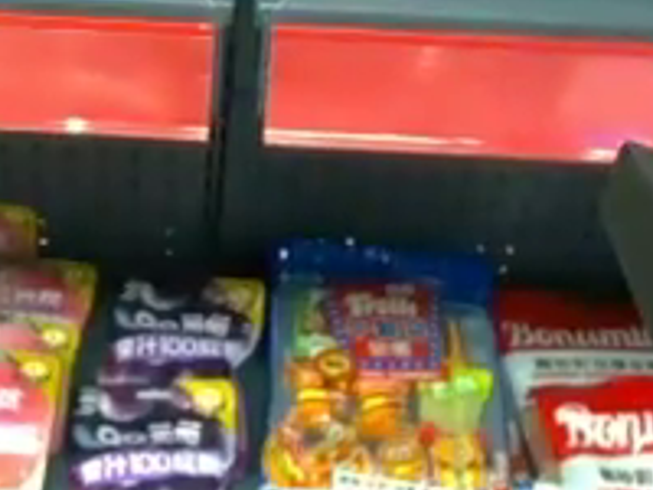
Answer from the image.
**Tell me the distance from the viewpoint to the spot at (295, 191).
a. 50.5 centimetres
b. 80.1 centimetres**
b

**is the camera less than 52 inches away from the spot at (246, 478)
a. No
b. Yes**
b

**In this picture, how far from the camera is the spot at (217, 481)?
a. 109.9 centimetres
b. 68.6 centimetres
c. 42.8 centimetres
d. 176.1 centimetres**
b

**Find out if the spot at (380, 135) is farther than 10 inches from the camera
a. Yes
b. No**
a

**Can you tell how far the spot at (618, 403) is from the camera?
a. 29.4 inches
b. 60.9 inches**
a

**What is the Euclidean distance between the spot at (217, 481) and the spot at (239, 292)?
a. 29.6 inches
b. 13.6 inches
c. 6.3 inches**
c

